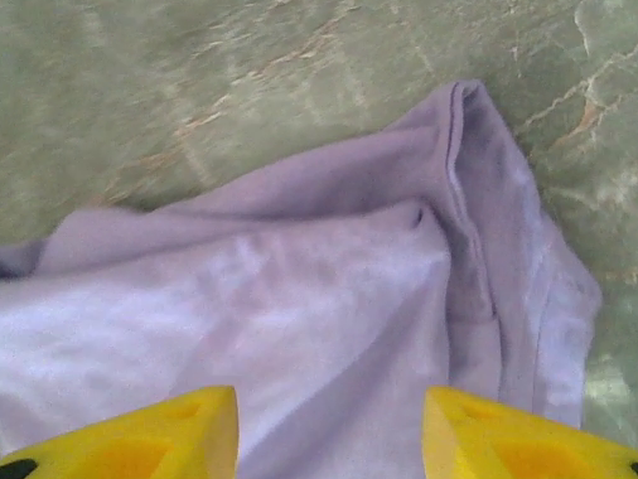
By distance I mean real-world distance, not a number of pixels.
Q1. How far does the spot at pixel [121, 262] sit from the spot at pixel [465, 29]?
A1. Approx. 136mm.

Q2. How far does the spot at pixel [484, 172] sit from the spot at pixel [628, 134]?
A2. Approx. 41mm.

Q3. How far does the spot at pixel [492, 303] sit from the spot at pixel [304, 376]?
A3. Approx. 64mm.

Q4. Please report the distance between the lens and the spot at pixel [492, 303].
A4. Approx. 151mm.

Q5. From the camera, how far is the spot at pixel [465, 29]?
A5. Approx. 143mm.

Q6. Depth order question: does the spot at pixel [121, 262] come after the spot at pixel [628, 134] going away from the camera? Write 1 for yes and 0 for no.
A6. 1

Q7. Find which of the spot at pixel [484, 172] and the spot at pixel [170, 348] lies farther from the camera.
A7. The spot at pixel [170, 348].

